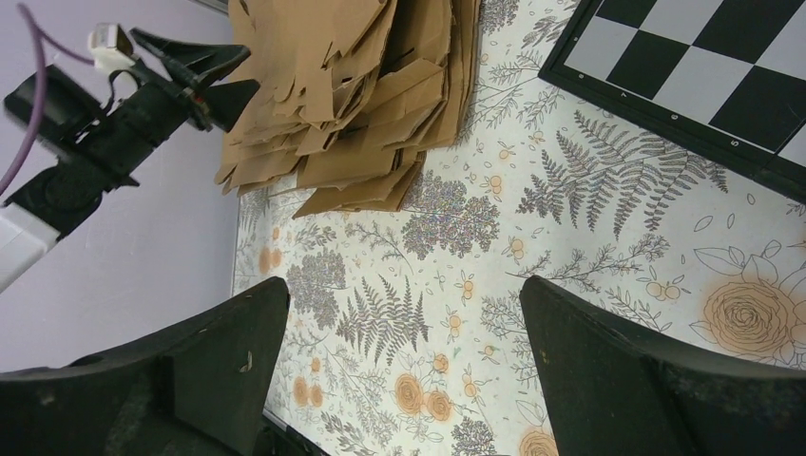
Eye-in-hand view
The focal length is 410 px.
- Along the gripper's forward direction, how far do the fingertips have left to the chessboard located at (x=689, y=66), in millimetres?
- 149 millimetres ahead.
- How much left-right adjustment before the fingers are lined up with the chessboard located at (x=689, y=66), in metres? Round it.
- Probably 0.17 metres right.
